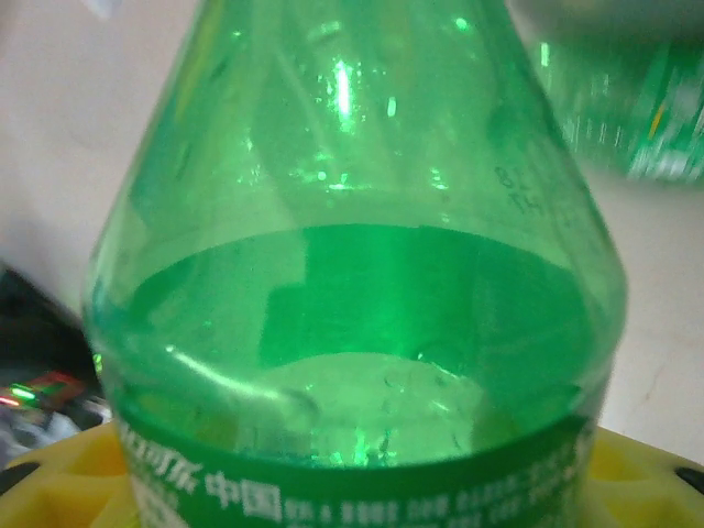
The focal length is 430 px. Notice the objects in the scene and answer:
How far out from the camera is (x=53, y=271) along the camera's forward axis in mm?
415

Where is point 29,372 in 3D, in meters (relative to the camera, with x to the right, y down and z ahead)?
(-0.273, 0.092, 0.364)

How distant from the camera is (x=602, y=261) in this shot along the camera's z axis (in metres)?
0.257

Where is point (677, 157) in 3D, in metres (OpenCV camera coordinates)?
(0.147, -0.048, 0.193)

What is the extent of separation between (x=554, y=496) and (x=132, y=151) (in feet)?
1.366

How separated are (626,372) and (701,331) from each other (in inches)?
1.68

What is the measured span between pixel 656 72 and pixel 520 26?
0.106 m

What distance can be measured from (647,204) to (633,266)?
3.6 centimetres

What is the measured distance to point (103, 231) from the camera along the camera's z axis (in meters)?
0.392

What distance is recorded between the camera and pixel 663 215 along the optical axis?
0.781 feet

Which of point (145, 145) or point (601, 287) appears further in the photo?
point (145, 145)

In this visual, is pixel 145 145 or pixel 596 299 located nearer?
pixel 596 299

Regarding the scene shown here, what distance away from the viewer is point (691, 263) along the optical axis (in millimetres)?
232

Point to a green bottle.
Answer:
(352, 276)

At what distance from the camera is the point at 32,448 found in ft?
1.352

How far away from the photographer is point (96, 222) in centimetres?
39.7

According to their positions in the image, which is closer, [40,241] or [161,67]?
[161,67]

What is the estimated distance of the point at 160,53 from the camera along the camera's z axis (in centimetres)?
37.9
